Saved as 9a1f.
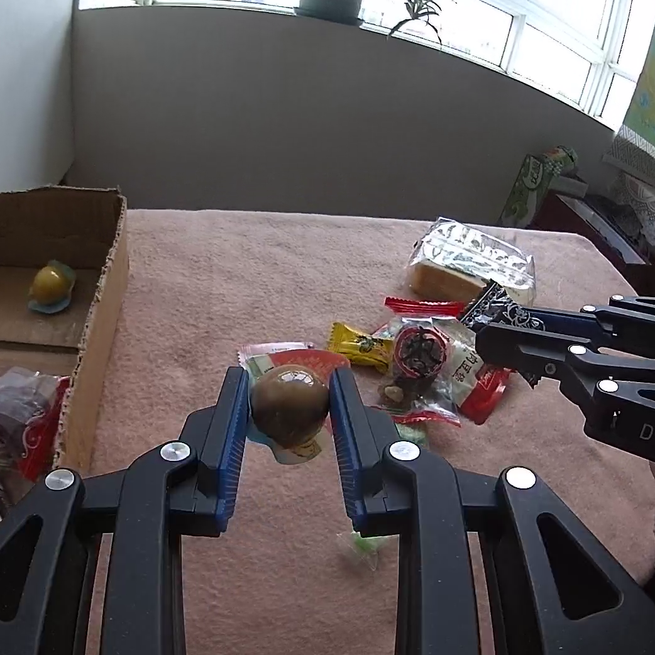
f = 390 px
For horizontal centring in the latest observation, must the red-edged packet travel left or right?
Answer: right
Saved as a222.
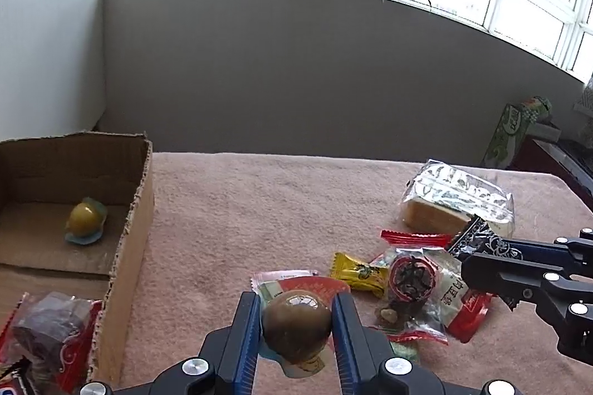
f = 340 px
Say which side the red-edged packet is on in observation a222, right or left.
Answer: left
